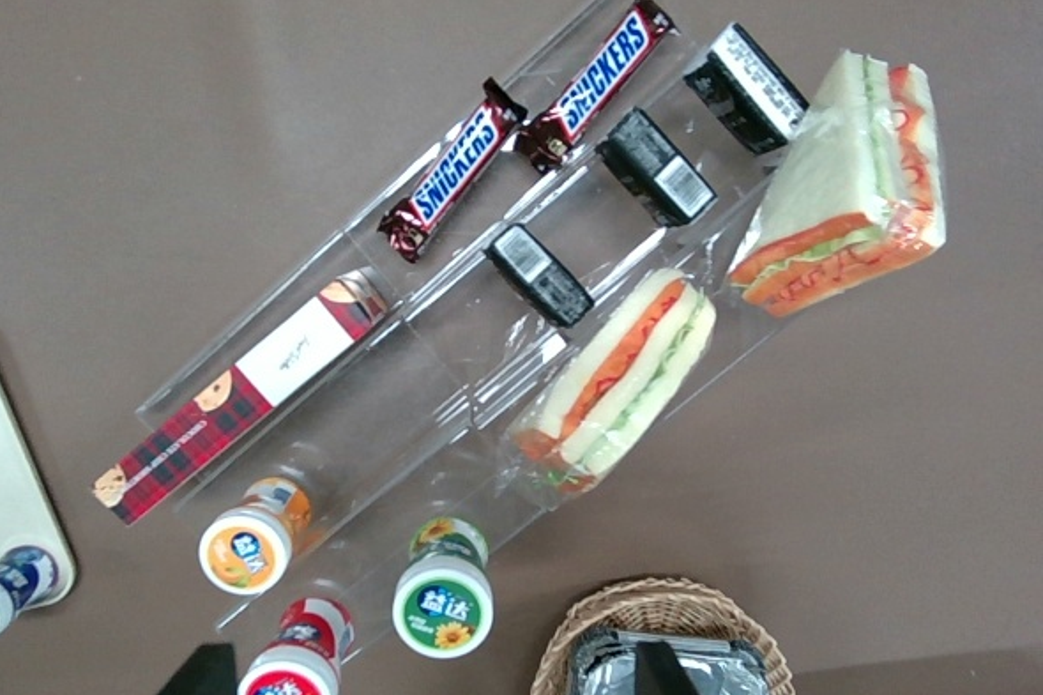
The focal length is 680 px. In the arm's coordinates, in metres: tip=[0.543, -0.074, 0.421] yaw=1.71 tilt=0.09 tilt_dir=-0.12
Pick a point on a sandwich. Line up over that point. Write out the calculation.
Sandwich: at (852, 209)
Where the gripper would land: (486, 370)
Error right in the image ≈ 0.173 m
Error up in the image ≈ 0.106 m
Image right, in the arm's axes = (cos(yaw), sin(yaw)) = (cos(1.71), sin(1.71)) = (-0.139, 0.990)
Image up, in the arm's axes = (-sin(yaw), cos(yaw)) = (-0.990, -0.139)
Move = error right × image right + error up × image up = 0.173 × (-0.139, 0.990) + 0.106 × (-0.990, -0.139) = (-0.129, 0.157) m
New position = tip + move = (0.543, -0.074) + (-0.129, 0.157) = (0.414, 0.083) m
Distance to move = √((-0.129)² + 0.157²) = 0.203 m
Already lined up (within 0.02 m)? 0.203 ≥ 0.02, so no
